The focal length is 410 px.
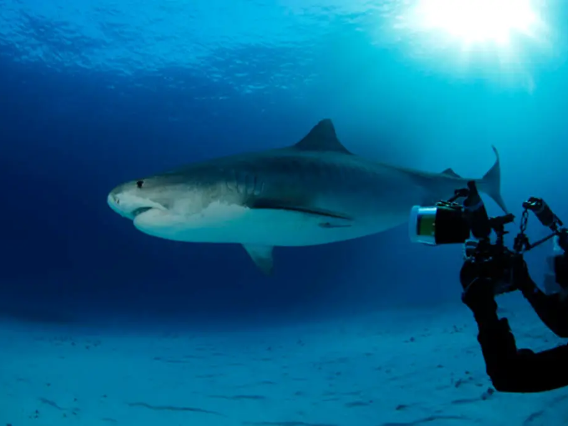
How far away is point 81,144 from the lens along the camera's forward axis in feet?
134

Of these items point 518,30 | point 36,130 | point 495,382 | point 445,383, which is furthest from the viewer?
point 36,130

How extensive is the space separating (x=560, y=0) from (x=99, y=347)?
21.3 m

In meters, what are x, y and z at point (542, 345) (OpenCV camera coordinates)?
(5.29, 2.72, 8.45)

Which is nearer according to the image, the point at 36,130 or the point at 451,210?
the point at 451,210

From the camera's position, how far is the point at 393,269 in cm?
5892

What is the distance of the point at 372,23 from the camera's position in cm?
2051

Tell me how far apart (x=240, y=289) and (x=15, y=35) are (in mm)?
24086

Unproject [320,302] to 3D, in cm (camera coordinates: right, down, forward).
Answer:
(324, 801, 3671)

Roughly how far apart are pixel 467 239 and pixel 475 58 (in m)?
27.1

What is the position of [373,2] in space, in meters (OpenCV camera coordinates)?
(3.96, -9.38, 18.24)

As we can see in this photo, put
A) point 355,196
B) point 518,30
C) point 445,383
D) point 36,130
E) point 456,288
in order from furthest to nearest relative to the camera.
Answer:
point 456,288 > point 36,130 > point 518,30 > point 445,383 > point 355,196

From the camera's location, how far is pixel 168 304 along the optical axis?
34438 millimetres

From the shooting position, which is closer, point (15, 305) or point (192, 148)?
point (15, 305)

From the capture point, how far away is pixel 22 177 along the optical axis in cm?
4083

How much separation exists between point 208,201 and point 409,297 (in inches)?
1634

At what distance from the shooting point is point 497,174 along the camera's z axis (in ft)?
22.5

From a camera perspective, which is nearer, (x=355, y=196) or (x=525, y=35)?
(x=355, y=196)

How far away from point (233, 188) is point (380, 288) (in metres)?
49.1

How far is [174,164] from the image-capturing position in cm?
4811

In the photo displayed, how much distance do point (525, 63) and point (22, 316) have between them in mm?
32783

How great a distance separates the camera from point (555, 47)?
21832mm

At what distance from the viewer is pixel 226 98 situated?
34457 millimetres
